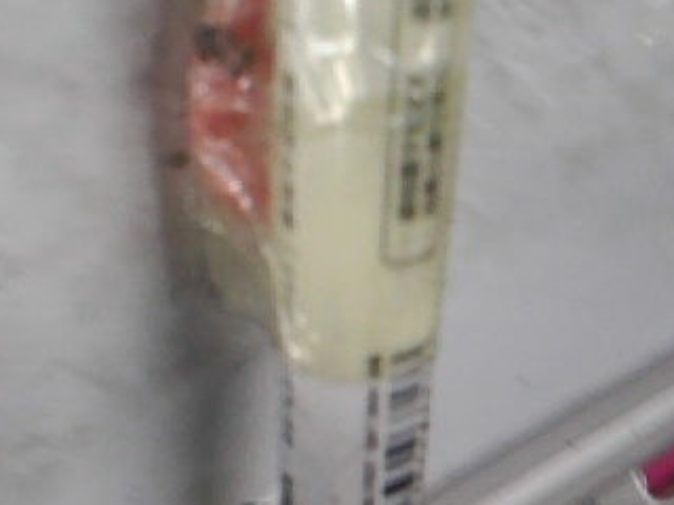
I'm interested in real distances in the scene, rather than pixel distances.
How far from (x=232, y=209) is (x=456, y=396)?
0.199 ft

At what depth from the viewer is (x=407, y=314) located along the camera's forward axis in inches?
3.38

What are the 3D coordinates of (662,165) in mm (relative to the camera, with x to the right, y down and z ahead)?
(49, -13, 156)

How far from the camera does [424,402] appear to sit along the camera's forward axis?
0.093m

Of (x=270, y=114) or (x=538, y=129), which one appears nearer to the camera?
(x=270, y=114)

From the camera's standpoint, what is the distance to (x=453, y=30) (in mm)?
77

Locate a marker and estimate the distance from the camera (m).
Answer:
[359, 459], 0.091 m

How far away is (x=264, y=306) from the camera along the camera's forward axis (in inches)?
4.02

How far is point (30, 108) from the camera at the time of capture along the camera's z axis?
0.093m

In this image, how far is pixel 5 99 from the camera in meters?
0.092

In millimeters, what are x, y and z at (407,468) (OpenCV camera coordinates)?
(6, 20, 94)

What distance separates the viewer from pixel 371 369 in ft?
0.286

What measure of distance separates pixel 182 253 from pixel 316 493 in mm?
31

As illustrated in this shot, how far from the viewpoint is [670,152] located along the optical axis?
6.12 inches

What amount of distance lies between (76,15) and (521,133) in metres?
0.063

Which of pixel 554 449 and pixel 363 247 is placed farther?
pixel 554 449

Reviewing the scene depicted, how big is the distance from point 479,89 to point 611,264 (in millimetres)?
46

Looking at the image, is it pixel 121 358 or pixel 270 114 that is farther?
pixel 121 358
